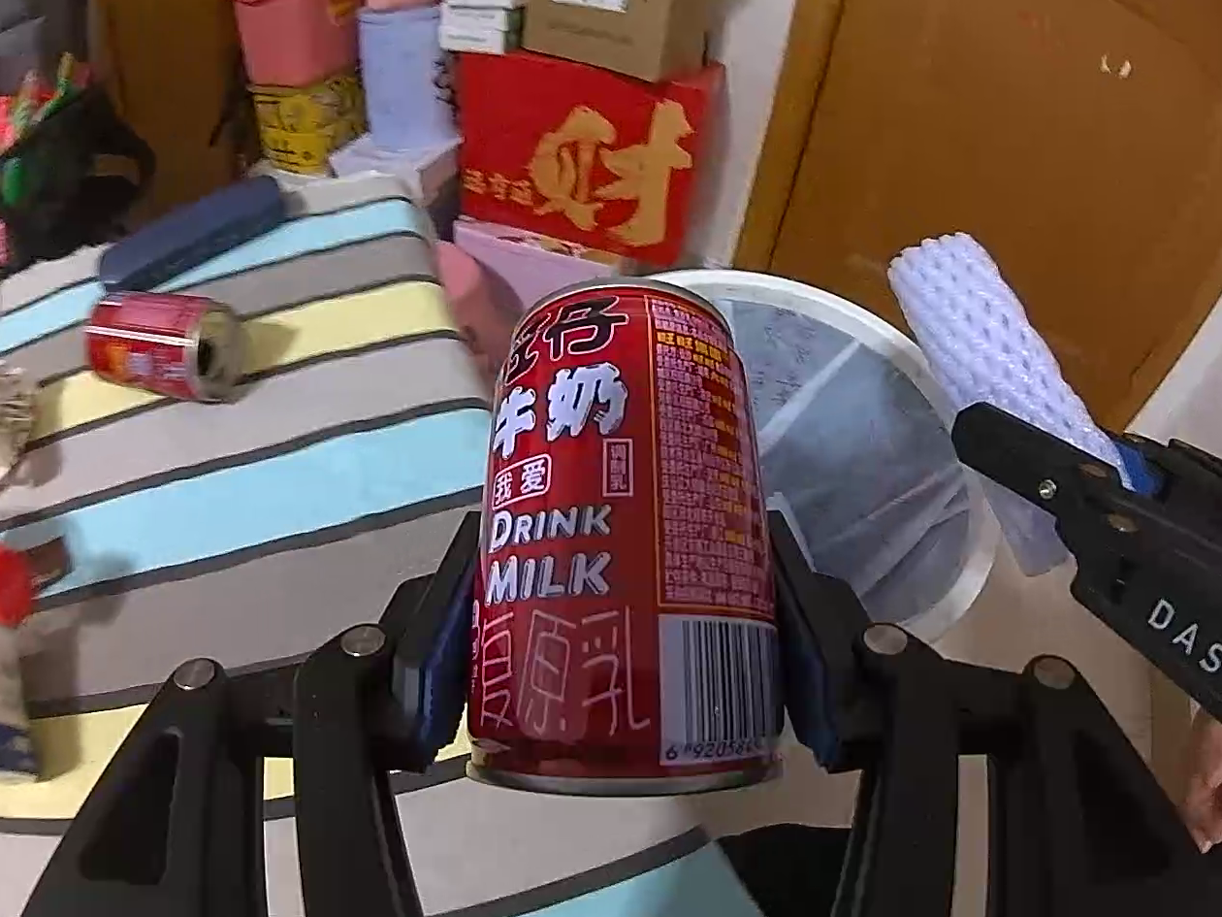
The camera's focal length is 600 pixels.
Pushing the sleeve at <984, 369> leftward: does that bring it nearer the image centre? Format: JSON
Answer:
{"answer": "yes"}
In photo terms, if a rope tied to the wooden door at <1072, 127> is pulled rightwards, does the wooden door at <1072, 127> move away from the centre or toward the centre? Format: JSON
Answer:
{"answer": "away from the centre"}
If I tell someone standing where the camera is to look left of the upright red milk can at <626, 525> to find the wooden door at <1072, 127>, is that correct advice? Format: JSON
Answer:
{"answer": "no"}
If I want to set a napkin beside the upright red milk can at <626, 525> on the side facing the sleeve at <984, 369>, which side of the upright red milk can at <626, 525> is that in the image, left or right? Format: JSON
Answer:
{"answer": "right"}
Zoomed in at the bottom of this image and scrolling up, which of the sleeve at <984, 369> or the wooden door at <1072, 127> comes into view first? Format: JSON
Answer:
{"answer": "the sleeve"}
